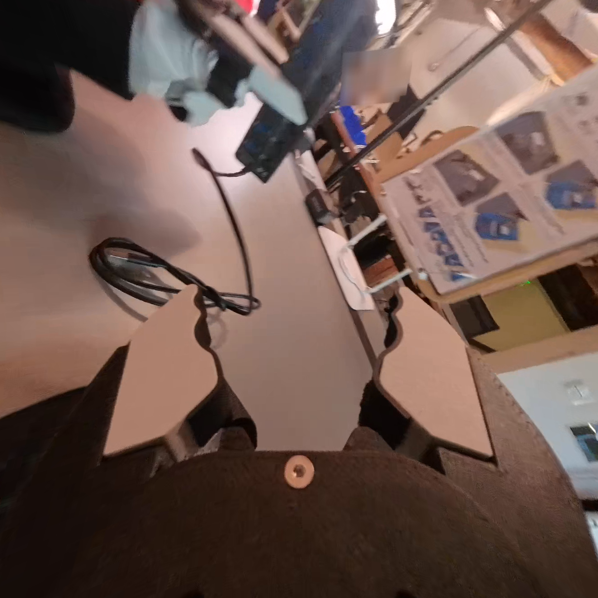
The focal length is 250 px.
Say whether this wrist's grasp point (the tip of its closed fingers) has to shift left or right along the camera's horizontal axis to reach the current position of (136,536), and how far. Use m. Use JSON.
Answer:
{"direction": "left", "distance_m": 0.027}

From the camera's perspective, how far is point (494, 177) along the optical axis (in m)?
0.490

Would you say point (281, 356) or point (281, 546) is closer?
point (281, 546)

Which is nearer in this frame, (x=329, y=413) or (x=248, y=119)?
(x=329, y=413)

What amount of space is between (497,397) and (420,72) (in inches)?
245.85

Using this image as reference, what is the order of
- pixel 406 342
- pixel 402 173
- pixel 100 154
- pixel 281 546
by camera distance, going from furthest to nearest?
pixel 402 173 > pixel 100 154 > pixel 406 342 > pixel 281 546

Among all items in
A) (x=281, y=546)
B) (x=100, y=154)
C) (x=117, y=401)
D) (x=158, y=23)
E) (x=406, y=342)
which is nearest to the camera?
(x=281, y=546)

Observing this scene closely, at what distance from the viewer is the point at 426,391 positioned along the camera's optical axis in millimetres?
71

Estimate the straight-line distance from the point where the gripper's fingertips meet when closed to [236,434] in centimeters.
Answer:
9.5

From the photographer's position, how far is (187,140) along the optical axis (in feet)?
1.186

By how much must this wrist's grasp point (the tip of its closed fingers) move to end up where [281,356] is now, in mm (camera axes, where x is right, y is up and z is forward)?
(-23, -82, 178)

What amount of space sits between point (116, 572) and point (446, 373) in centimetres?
8.4

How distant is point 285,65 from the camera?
21.3 centimetres

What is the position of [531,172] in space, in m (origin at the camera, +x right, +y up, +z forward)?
(0.434, 0.237, 0.469)

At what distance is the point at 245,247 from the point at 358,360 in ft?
0.991

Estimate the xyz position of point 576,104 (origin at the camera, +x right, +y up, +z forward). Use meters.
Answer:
(0.506, 0.354, 0.457)

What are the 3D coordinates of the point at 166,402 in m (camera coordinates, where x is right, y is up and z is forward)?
(-0.035, -0.028, 0.067)

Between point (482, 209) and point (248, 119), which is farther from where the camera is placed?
point (248, 119)

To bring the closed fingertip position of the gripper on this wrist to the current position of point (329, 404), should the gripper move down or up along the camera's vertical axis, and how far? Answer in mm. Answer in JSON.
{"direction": "down", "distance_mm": 159}

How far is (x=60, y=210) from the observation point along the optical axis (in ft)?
0.646

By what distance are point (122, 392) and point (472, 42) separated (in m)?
6.350

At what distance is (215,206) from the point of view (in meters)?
0.348

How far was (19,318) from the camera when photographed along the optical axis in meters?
0.154

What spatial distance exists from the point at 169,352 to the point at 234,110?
0.619m

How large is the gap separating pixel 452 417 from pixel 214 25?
0.274m

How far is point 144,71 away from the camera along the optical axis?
212 mm

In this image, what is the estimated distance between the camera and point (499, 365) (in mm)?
4012
